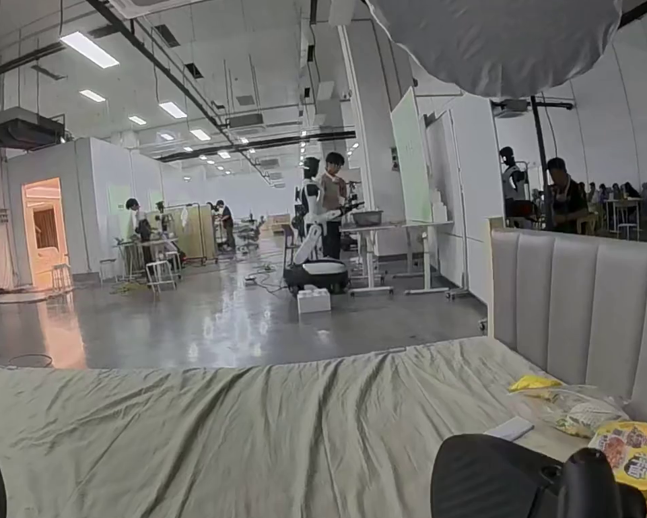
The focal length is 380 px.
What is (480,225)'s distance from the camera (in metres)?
3.133

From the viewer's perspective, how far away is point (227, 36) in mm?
7014

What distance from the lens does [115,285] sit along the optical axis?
5999 mm

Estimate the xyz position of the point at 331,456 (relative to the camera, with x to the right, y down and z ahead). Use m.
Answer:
(0.032, 0.375, 0.681)

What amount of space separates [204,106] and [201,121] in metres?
0.377

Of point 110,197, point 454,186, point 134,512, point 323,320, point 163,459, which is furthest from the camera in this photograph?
point 110,197

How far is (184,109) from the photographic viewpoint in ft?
23.986

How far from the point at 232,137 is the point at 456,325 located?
6.345m

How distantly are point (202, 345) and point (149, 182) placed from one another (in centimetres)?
564.5

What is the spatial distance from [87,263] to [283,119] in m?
5.032

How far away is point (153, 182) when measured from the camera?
7.375m

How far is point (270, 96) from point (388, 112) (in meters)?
3.067

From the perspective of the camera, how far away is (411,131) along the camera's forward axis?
422.4 centimetres

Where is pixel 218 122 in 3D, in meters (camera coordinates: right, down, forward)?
(-2.109, -2.905, 7.515)

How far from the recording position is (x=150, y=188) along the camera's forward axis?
24.127 ft

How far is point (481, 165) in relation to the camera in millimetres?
2916

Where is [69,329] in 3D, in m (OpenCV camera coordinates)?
(-2.748, 0.806, 3.491)

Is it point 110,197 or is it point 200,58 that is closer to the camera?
point 110,197

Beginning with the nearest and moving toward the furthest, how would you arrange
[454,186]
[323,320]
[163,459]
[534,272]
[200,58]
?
[163,459], [534,272], [323,320], [454,186], [200,58]

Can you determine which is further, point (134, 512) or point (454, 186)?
point (454, 186)

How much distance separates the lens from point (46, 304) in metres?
4.764

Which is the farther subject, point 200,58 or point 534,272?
point 200,58

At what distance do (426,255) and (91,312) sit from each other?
4168 millimetres
